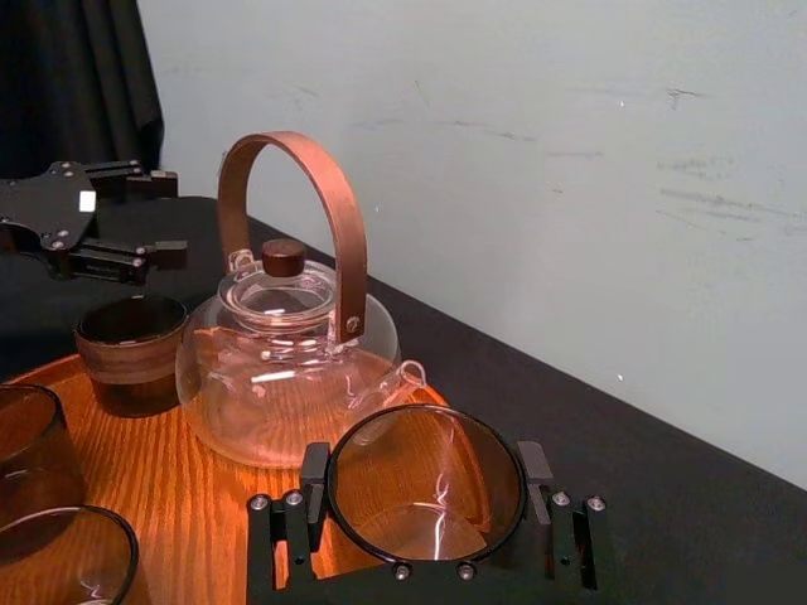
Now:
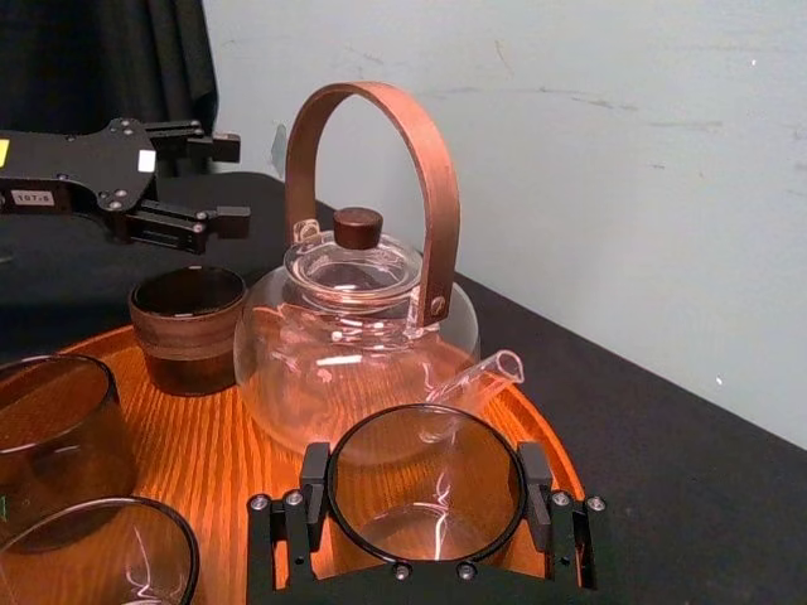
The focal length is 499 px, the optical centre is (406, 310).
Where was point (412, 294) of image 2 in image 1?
[331, 315]
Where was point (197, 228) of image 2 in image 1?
[137, 262]
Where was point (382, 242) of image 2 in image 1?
[307, 268]
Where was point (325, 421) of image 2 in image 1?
[264, 433]
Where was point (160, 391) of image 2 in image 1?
[108, 414]
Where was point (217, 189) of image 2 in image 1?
[160, 217]
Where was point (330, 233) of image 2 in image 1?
[260, 263]
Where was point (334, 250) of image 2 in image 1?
[263, 278]
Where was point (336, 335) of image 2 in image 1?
[264, 355]
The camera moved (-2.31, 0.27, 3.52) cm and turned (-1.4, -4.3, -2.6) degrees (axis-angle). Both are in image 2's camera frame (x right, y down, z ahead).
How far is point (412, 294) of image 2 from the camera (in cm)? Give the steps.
Same point in image 1: (331, 315)
Lens distortion: small
With the camera's turn undone = (331, 315) rotated by (1.4, 4.3, 2.6) degrees = (369, 300)
Parallax in x = 369 - 412 = -43 px
Pixels from centre = 369 - 406 = -37 px
Depth = (focal length × move right - pixels from centre × move ahead) / parallax = (499 × (-2.31) - (-37) × 3.52) / (-43) = (-1152.69 - (-130.24)) / (-43) = -1022.45 / (-43) = 23.8 cm
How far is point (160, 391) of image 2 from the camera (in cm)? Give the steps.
Same point in image 1: (108, 414)
Lens distortion: small
With the camera's turn undone = (108, 414) rotated by (1.4, 4.3, 2.6) degrees = (154, 385)
Parallax in x = 154 - 160 = -6 px, too small to triangulate
Depth ≈ 31.1 cm
